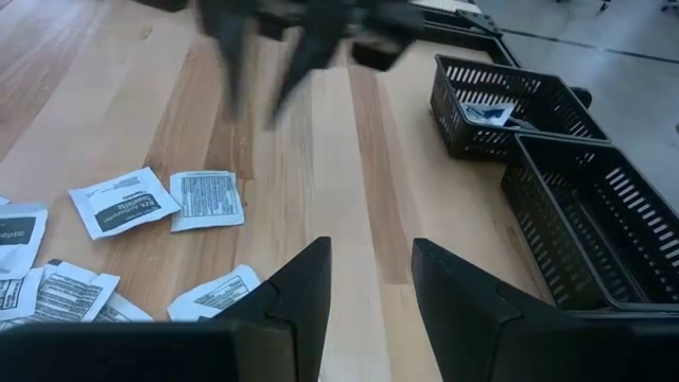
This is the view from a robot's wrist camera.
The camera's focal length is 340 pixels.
**Question:** What distance is the thin white packet seen at (22, 215) from the camera at, in centimeters? A rough figure will do. Answer in a sentence.
**Answer:** The distance from the camera to the thin white packet seen at (22, 215) is 21 cm.

**Question:** Side offset from my fingertips to the thin white packet seen at (22, 215), in centimeters? A rough figure will do. Answer in a sentence.
**Answer:** Laterally, the thin white packet seen at (22, 215) lies away from the gripper tips by 21 cm left.

**Question:** Euclidean distance, fingertips → the basket seen at (597, 221), in centimeters? A rough figure will do. Reply in plain English.
**Answer:** Distance from the fingertips to the basket seen at (597, 221): 31 cm.

